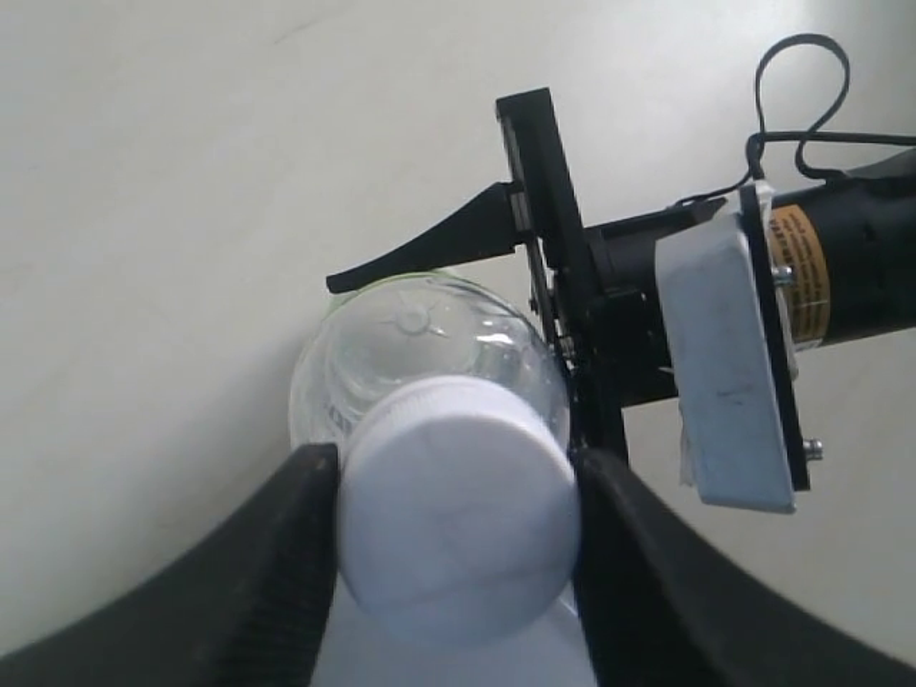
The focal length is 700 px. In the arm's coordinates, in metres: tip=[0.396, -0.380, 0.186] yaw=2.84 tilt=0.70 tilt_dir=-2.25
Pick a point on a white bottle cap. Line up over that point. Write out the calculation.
White bottle cap: at (461, 518)
Spot straight below the gripper: (465, 499)
Gap right in the picture ≈ -0.006 m
Gap up in the picture ≈ -0.003 m
Picture right, in the arm's axes = (cos(yaw), sin(yaw)) = (cos(2.84), sin(2.84)) = (-0.955, 0.297)
Picture up, in the arm's axes = (-sin(yaw), cos(yaw)) = (-0.297, -0.955)
Move = gap right × picture right + gap up × picture up = -0.006 × (-0.955, 0.297) + (-0.003) × (-0.297, -0.955) = (0.007, 0.001) m
New position = tip + move = (0.396, -0.380) + (0.007, 0.001) = (0.403, -0.379) m
Distance to move = √(0.007² + 0.001²) = 0.007 m
Lined up before moving (within 0.02 m)? 0.007 < 0.02, so yes
